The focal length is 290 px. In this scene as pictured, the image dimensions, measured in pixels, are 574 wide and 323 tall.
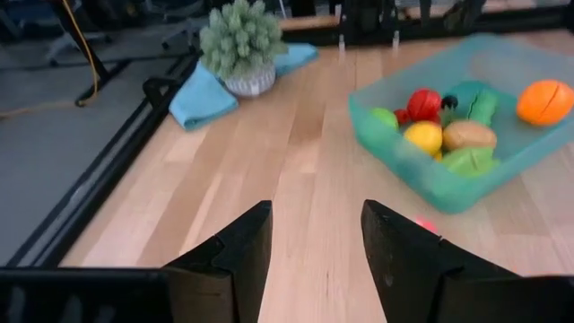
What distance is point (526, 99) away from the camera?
0.364 meters

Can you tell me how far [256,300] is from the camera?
81 mm

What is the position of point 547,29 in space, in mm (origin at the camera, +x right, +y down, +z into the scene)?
(475, -250, 531)

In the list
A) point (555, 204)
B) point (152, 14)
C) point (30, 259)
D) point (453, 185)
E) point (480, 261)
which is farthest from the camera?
point (152, 14)

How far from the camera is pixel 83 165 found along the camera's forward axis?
1801 mm

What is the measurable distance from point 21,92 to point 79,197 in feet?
10.980

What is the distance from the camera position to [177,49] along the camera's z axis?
2872 millimetres

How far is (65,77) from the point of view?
283.3cm

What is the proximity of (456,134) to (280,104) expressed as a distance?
27.3cm

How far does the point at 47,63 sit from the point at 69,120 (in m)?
1.576

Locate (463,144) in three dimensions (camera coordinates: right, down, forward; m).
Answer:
(0.201, -0.023, 0.334)

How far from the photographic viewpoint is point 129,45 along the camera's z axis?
317.9cm

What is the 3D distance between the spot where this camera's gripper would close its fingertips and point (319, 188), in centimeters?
25.0

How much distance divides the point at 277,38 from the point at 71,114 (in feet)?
8.250

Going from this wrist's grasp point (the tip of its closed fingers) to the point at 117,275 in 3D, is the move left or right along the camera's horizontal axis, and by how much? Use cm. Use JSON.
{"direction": "left", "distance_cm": 3.1}

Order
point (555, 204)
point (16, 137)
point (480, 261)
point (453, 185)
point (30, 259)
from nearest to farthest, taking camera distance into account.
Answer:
point (480, 261) < point (453, 185) < point (555, 204) < point (30, 259) < point (16, 137)

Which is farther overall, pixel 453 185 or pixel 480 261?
pixel 453 185

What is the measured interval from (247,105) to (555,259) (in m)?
0.443

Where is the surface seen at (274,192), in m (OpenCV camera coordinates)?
(-0.019, 0.035, 0.365)

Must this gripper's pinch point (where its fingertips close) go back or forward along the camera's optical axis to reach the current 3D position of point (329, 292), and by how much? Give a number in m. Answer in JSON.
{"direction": "forward", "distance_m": 0.160}

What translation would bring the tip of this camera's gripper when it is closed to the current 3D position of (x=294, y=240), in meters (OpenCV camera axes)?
(-0.005, 0.063, 0.204)

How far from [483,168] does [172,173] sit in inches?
15.20

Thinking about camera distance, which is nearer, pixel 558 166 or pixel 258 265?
pixel 258 265

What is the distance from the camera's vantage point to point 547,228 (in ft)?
0.921

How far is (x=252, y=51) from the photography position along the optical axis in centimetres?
45.2

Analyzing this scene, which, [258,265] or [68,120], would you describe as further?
[68,120]

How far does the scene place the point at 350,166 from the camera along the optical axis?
0.376 m
